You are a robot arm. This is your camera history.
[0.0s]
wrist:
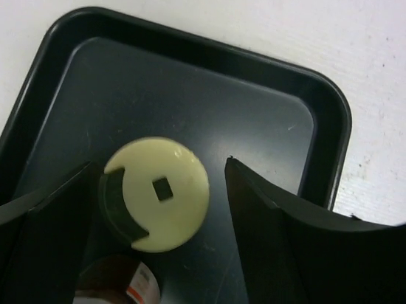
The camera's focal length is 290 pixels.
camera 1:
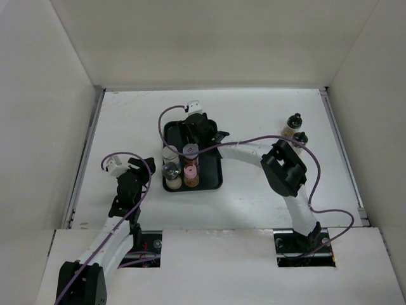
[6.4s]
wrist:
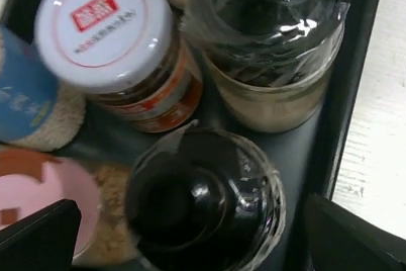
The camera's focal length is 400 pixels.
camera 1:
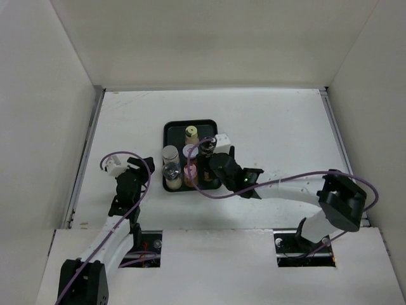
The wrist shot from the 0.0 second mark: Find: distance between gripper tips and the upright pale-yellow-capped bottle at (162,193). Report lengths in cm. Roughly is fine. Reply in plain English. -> About 3 cm straight-line.
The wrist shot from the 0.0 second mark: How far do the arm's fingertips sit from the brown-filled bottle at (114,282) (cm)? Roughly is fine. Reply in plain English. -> 7 cm in a straight line.
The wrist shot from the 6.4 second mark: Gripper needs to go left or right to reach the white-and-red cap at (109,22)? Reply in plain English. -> It's left for the white-and-red cap at (109,22).
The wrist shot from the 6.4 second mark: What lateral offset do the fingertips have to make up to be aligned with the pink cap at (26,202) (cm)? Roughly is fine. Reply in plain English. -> Roughly 6 cm left.
